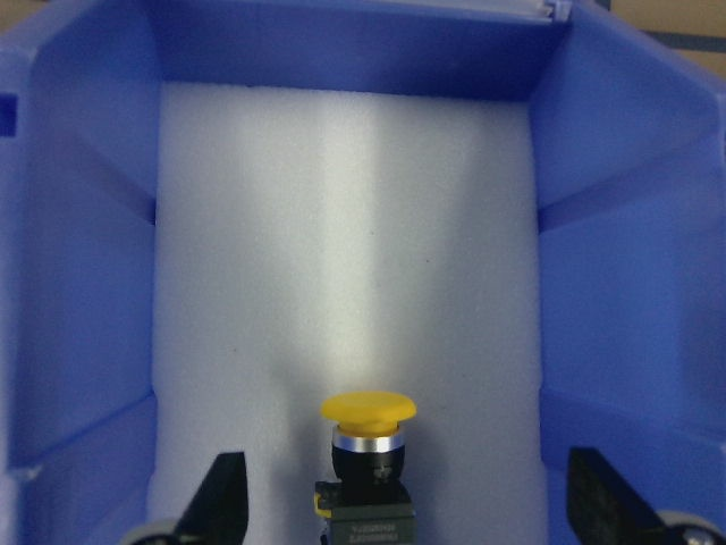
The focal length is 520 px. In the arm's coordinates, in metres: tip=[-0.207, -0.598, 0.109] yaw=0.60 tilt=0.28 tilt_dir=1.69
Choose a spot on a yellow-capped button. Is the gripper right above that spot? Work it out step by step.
Yellow-capped button: pixel (361, 413)
Spot straight below the gripper: (383, 442)
Offset right in the picture: about -0.008 m
Offset up in the picture: about 0.010 m
Picture right, in the arm's axes = (cos(yaw), sin(yaw)) = (cos(0.60), sin(0.60)) = (0.825, 0.565)
Picture up, in the arm's axes = (-sin(yaw), cos(yaw)) = (-0.565, 0.825)
Move = offset right * picture right + offset up * picture up = -0.008 * (0.825, 0.565) + 0.010 * (-0.565, 0.825) = (-0.012, 0.004) m
Target = tip + move = (-0.207, -0.598) + (-0.012, 0.004) = (-0.219, -0.594) m
Distance to move = sqrt((-0.012)^2 + 0.004^2) = 0.013 m
Lined up (within 0.02 m)? 0.013 < 0.02, so yes
